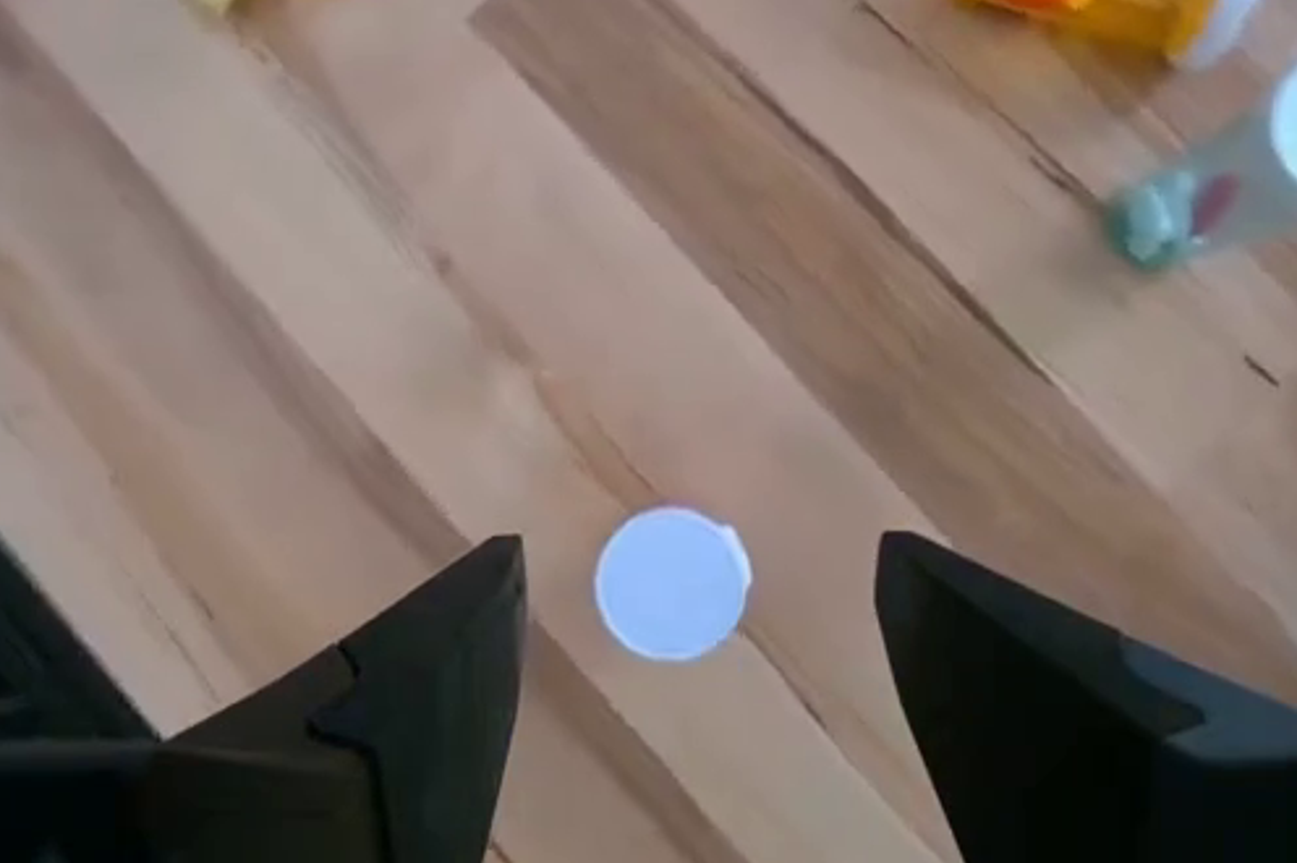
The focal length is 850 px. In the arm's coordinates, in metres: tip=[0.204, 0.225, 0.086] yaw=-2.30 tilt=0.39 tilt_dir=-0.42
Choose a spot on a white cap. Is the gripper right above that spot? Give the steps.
White cap: at (673, 576)
Spot straight below the gripper: (720, 531)
Offset right in the picture ≈ -0.008 m
Offset up in the picture ≈ -0.008 m
Picture right, in the arm's axes = (cos(yaw), sin(yaw)) = (cos(-2.30), sin(-2.30)) = (-0.666, -0.746)
Picture up, in the arm's axes = (-sin(yaw), cos(yaw)) = (0.746, -0.666)
Move = offset right × picture right + offset up × picture up = -0.008 × (-0.666, -0.746) + (-0.008) × (0.746, -0.666) = (-0.001, 0.011) m
New position = tip + move = (0.204, 0.225) + (-0.001, 0.011) = (0.203, 0.236) m
Distance to move = √((-0.001)² + 0.011²) = 0.011 m
Lined up (within 0.02 m)? 0.011 < 0.02, so yes
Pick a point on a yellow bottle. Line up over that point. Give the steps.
Yellow bottle: at (1167, 1)
Spot straight below the gripper: (720, 531)
Offset right in the picture ≈ 0.100 m
Offset up in the picture ≈ 0.115 m
Picture right, in the arm's axes = (cos(yaw), sin(yaw)) = (cos(-2.30), sin(-2.30)) = (-0.666, -0.746)
Picture up, in the arm's axes = (-sin(yaw), cos(yaw)) = (0.746, -0.666)
Move = offset right × picture right + offset up × picture up = 0.100 × (-0.666, -0.746) + 0.115 × (0.746, -0.666) = (0.019, -0.151) m
New position = tip + move = (0.204, 0.225) + (0.019, -0.151) = (0.223, 0.074) m
Distance to move = √(0.019² + (-0.151)²) = 0.152 m
Lined up before the move (within 0.02 m)? 0.152 ≥ 0.02, so no
